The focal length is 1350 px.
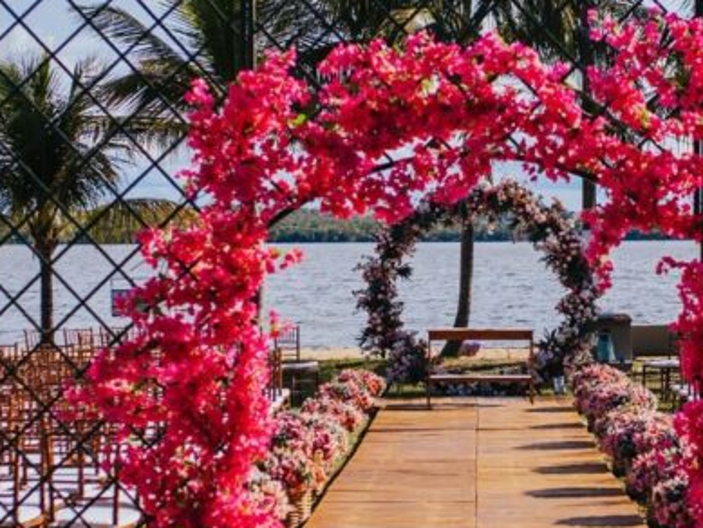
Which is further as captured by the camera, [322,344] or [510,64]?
[322,344]

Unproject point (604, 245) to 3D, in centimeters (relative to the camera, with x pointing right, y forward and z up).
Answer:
(138, 730, 10)

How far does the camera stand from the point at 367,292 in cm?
1968

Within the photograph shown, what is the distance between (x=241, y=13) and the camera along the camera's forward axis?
25.0 feet

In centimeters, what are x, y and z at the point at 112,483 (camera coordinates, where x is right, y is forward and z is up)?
(-135, 801, -126)

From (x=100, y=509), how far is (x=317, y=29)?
13.4m

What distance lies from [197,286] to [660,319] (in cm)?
2433

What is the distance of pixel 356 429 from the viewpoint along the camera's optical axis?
1396 cm

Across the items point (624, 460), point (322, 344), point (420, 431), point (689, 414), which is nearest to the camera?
point (689, 414)

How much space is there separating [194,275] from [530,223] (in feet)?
39.8

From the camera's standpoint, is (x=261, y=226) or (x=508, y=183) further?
(x=508, y=183)

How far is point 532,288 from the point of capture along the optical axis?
4993 cm

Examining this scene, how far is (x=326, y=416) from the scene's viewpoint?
12.3 metres

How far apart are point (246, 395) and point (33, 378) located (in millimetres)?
7911

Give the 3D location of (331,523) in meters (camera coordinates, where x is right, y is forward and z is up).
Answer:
(-0.13, 9.50, -1.80)

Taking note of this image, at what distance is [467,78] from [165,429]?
249 cm

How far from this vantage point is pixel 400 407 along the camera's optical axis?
16163 millimetres

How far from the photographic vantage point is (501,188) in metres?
18.9

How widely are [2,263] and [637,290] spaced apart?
1250 inches

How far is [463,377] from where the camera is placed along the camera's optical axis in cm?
1787

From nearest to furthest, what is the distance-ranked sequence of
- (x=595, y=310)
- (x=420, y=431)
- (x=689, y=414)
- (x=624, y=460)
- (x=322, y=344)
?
(x=689, y=414) < (x=624, y=460) < (x=420, y=431) < (x=595, y=310) < (x=322, y=344)

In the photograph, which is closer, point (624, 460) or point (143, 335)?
point (143, 335)

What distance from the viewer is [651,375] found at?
66.7 ft
